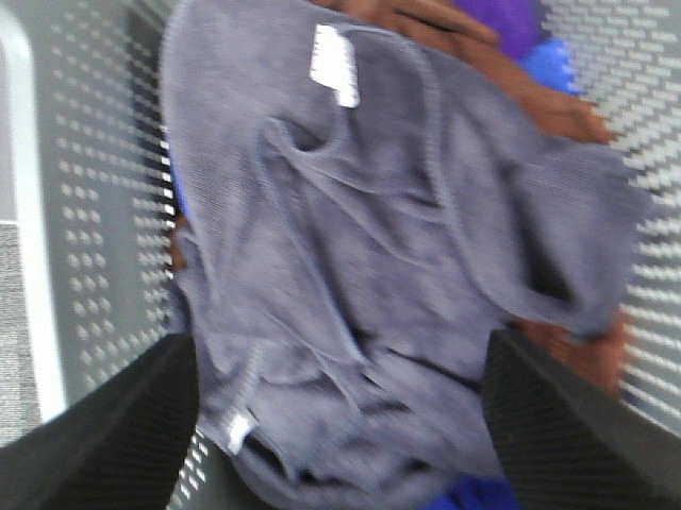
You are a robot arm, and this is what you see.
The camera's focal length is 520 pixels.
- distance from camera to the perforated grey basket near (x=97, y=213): 25.2 cm
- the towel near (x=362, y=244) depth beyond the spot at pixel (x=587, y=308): 7.0 cm
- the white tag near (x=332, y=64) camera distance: 23.8 cm
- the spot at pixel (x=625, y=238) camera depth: 21.8 cm
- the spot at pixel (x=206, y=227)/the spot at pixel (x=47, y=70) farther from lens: the spot at pixel (x=206, y=227)
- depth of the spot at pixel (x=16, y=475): 6.6 cm
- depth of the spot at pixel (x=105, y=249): 25.3 cm
